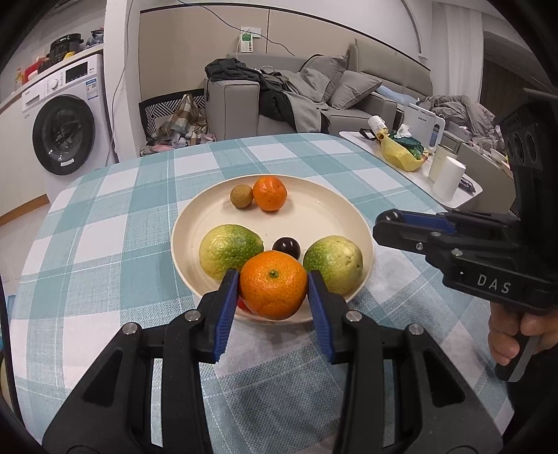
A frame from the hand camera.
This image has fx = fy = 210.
Question: Which is farther away in this picture, the yellow bag or the plate? Answer in a sentence.
Answer: Of the yellow bag and the plate, the more distant from the viewpoint is the yellow bag.

Question: Is the small brown fruit's width under 2 inches?
Answer: yes

